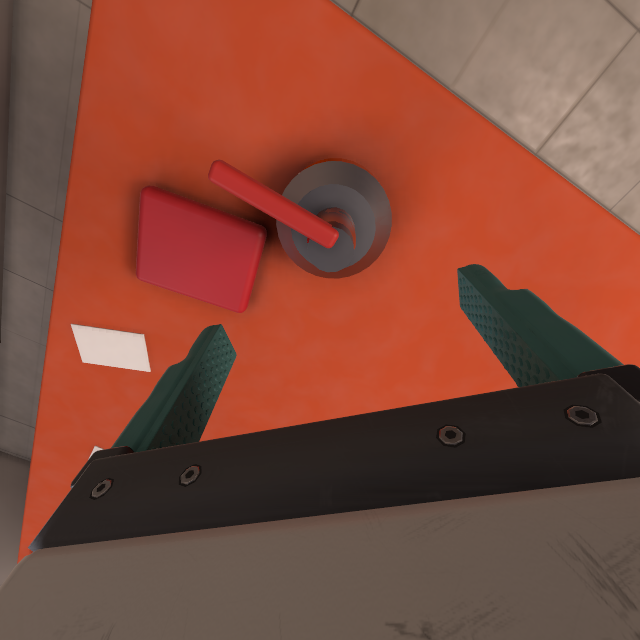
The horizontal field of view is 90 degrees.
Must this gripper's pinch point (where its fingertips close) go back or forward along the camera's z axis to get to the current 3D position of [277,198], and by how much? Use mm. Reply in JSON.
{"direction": "forward", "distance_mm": 49}

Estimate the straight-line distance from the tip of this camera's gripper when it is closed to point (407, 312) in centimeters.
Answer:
22.2

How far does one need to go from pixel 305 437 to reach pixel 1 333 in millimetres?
1836

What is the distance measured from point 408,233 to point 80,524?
309 millimetres

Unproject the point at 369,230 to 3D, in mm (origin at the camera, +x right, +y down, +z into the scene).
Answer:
(41, -74, 263)

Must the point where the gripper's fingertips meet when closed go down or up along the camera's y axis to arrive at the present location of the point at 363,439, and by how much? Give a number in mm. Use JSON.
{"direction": "down", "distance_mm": 25}

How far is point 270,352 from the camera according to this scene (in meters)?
0.396

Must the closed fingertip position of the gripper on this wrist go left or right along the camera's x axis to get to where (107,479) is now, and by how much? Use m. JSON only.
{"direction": "left", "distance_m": 0.054}

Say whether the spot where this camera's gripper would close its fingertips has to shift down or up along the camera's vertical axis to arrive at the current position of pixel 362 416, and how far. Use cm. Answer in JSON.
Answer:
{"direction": "down", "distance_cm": 2.2}

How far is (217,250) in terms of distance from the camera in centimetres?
31.2

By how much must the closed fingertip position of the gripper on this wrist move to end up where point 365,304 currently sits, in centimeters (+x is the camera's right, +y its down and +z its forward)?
(4.2, -1.5, 20.1)

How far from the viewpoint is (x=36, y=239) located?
1113 millimetres

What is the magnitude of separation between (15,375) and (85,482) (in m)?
1.931

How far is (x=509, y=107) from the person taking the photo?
2.757 ft

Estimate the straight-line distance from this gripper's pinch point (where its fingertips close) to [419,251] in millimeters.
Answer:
202

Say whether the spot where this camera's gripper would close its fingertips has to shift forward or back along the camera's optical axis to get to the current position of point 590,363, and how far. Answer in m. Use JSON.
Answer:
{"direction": "back", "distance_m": 0.077}

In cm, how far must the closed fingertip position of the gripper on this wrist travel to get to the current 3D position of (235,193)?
10.9

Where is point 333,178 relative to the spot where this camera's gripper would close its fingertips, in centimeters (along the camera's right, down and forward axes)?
(0.2, -10.8, 9.6)

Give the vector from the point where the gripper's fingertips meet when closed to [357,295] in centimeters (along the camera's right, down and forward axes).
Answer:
(3.3, -2.4, 19.6)

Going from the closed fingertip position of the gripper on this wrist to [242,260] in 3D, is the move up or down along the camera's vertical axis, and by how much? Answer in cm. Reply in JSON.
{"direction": "up", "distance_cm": 5.6}
